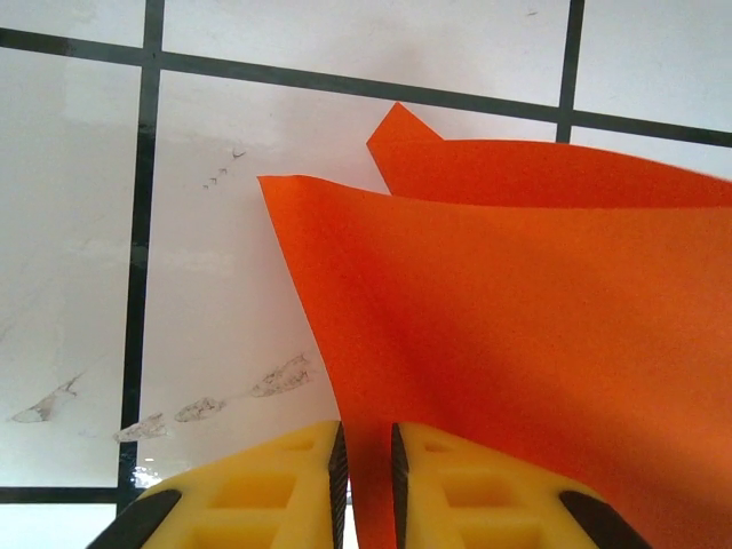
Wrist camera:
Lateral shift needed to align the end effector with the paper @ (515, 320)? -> Right by 37 mm.
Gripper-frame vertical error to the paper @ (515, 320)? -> Up by 12 mm.
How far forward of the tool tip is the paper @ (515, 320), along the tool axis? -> 29 mm.
